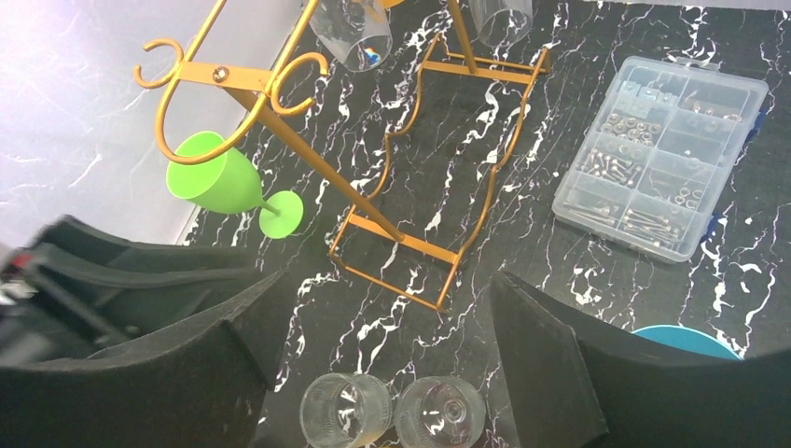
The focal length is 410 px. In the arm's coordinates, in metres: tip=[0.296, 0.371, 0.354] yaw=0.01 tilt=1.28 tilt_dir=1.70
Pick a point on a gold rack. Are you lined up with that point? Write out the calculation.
Gold rack: pixel (242, 81)
Where the gripper would land, going straight down: (495, 351)
Error right in the picture ≈ -0.073 m
Error up in the picture ≈ 0.111 m
Picture right, in the arm's axes = (cos(yaw), sin(yaw)) = (cos(0.01), sin(0.01)) = (1.000, 0.010)
Picture up, in the arm's axes = (-sin(yaw), cos(yaw)) = (-0.010, 1.000)
Move = error right × picture right + error up × picture up = -0.073 × (1.000, 0.010) + 0.111 × (-0.010, 1.000) = (-0.074, 0.110) m
New position = tip + move = (0.296, 0.371) + (-0.074, 0.110) = (0.222, 0.481) m
Distance to move = √((-0.074)² + 0.110²) = 0.133 m
Lined up (within 0.02 m)? 0.133 ≥ 0.02, so no
